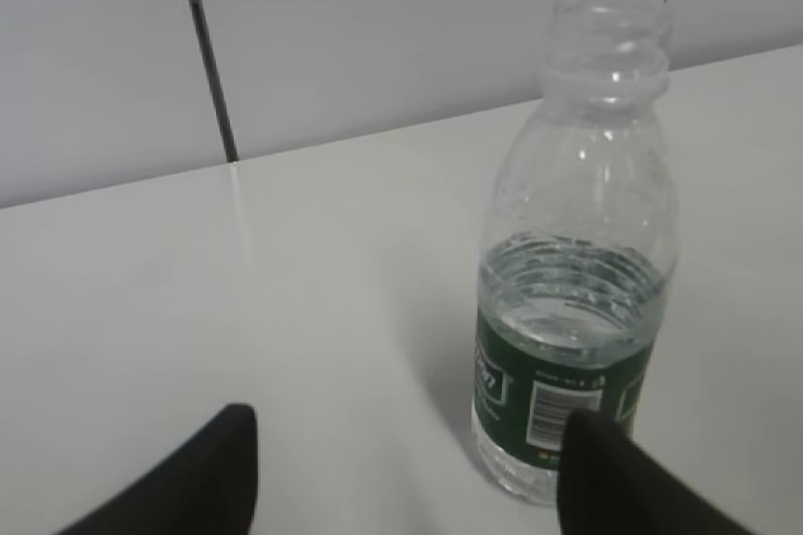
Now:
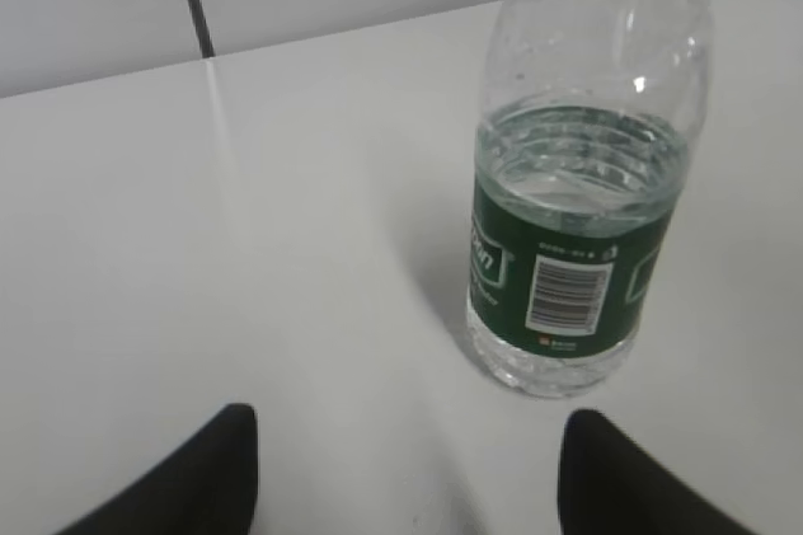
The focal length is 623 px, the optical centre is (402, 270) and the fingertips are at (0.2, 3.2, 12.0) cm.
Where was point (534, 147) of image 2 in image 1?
[530, 276]
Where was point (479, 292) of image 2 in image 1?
[483, 406]
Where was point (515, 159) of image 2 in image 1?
[513, 287]
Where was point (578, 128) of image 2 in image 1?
[569, 260]
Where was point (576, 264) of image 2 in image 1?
[569, 391]
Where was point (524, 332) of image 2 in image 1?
[524, 447]
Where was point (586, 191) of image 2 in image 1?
[578, 317]
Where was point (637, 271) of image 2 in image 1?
[624, 394]
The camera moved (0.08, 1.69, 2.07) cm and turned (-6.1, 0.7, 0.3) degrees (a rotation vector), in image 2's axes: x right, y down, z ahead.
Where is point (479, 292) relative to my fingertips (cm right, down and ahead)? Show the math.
In image 1: (483, 406)
Lens distortion: small
Corrected for the turn = (483, 406) rotated by (6.1, -0.7, -0.3) degrees = (474, 337)
Disparity in y = 337 - 292 = 45 px
Pixels from centre = 337 - 270 = 67 px
Depth = (focal length · move down - pixels from centre · move ahead) / disparity = (623 · 1.69 - 67 · 2.07) / 45 = (1052.87 - 138.69) / 45 = 914.18 / 45 = 20.3 cm
Right of the camera = (x - centre x) · depth / focal length = (479 - 402) · 20.3 / 623 = 2.5 cm
Down from the camera = (y - centre y) · depth / focal length = (292 - 270) · 20.3 / 623 = 0.7 cm
From the fingertips = (right, down, depth) - fingertips = (2.5, 0.7, 20.3) - (0.2, 3.2, 12.0) = (2.3, -2.5, 8.3) cm
Between the fingers? no
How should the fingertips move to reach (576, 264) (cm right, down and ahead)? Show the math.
In image 1: (569, 391)
Lens distortion: small
Corrected for the turn = (569, 391) rotated by (6.1, -0.7, -0.3) degrees = (559, 322)
Disparity in y = 322 - 264 = 58 px
Pixels from centre = 322 - 270 = 52 px
Depth = (focal length · move down - pixels from centre · move ahead) / disparity = (623 · 1.69 - 52 · 2.07) / 58 = (1052.87 - 107.64) / 58 = 945.23 / 58 = 16.3 cm
Right of the camera = (x - centre x) · depth / focal length = (576 - 402) · 16.3 / 623 = 4.6 cm
Down from the camera = (y - centre y) · depth / focal length = (264 - 270) · 16.3 / 623 = -0.2 cm
From the fingertips = (right, down, depth) - fingertips = (4.6, -0.2, 16.3) - (0.2, 3.2, 12.0) = (4.4, -3.4, 4.3) cm
Between the fingers? no
